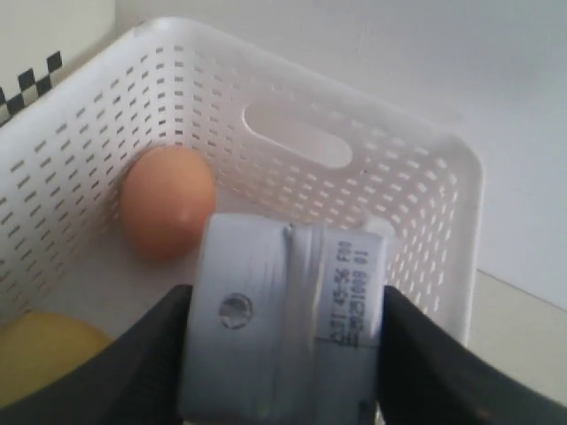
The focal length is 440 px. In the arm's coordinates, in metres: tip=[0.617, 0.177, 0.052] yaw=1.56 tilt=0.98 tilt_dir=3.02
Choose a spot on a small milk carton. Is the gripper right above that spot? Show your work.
Small milk carton: at (267, 355)
Going straight down, the gripper lands at: (287, 317)
Gap right in the picture ≈ -0.009 m
Gap up in the picture ≈ -0.016 m
Picture right, in the arm's axes = (cos(yaw), sin(yaw)) = (cos(1.56), sin(1.56)) = (0.011, 1.000)
Picture up, in the arm's axes = (-sin(yaw), cos(yaw)) = (-1.000, 0.011)
Move = gap right × picture right + gap up × picture up = -0.009 × (0.011, 1.000) + (-0.016) × (-1.000, 0.011) = (0.016, -0.009) m
Target = tip + move = (0.617, 0.177) + (0.016, -0.009) = (0.633, 0.168) m
Distance to move = √(0.016² + (-0.009)²) = 0.018 m
Lined up (within 0.02 m)? 0.018 < 0.02, so yes
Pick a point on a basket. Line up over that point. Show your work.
Basket: at (292, 88)
Going straight down, the gripper lands at: (287, 317)
Gap right in the picture ≈ 0.004 m
Gap up in the picture ≈ 0.100 m
Picture right, in the arm's axes = (cos(yaw), sin(yaw)) = (cos(1.56), sin(1.56)) = (0.011, 1.000)
Picture up, in the arm's axes = (-sin(yaw), cos(yaw)) = (-1.000, 0.011)
Move = gap right × picture right + gap up × picture up = 0.004 × (0.011, 1.000) + 0.100 × (-1.000, 0.011) = (-0.100, 0.005) m
Target = tip + move = (0.617, 0.177) + (-0.100, 0.005) = (0.517, 0.182) m
Distance to move = √((-0.100)² + 0.005²) = 0.100 m
Already lined up (within 0.02 m)? 0.100 ≥ 0.02, so no
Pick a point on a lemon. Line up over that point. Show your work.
Lemon: at (44, 355)
Going straight down, the gripper lands at: (287, 317)
Gap right in the picture ≈ -0.066 m
Gap up in the picture ≈ -0.006 m
Picture right, in the arm's axes = (cos(yaw), sin(yaw)) = (cos(1.56), sin(1.56)) = (0.011, 1.000)
Picture up, in the arm's axes = (-sin(yaw), cos(yaw)) = (-1.000, 0.011)
Move = gap right × picture right + gap up × picture up = -0.066 × (0.011, 1.000) + (-0.006) × (-1.000, 0.011) = (0.005, -0.066) m
Target = tip + move = (0.617, 0.177) + (0.005, -0.066) = (0.622, 0.111) m
Distance to move = √(0.005² + (-0.066)²) = 0.066 m
Already lined up (within 0.02 m)? 0.066 ≥ 0.02, so no
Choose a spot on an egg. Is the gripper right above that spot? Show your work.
Egg: at (166, 202)
Going straight down, the gripper lands at: (287, 317)
Gap right in the picture ≈ -0.043 m
Gap up in the picture ≈ 0.066 m
Picture right, in the arm's axes = (cos(yaw), sin(yaw)) = (cos(1.56), sin(1.56)) = (0.011, 1.000)
Picture up, in the arm's axes = (-sin(yaw), cos(yaw)) = (-1.000, 0.011)
Move = gap right × picture right + gap up × picture up = -0.043 × (0.011, 1.000) + 0.066 × (-1.000, 0.011) = (-0.066, -0.042) m
Target = tip + move = (0.617, 0.177) + (-0.066, -0.042) = (0.551, 0.135) m
Distance to move = √((-0.066)² + (-0.042)²) = 0.078 m
Lined up (within 0.02 m)? 0.078 ≥ 0.02, so no
